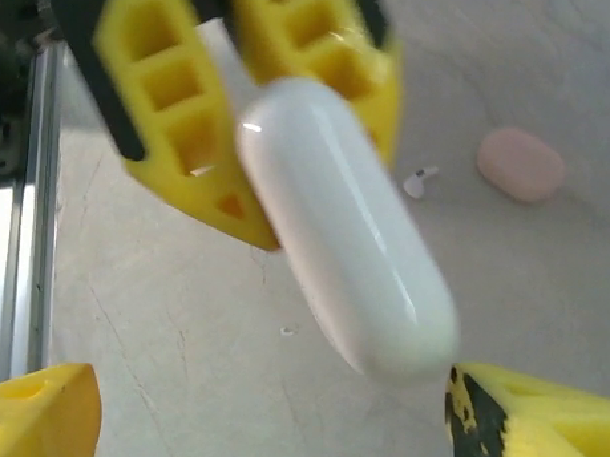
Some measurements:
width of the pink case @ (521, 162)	6.0 cm
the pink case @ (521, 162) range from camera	36.8 cm
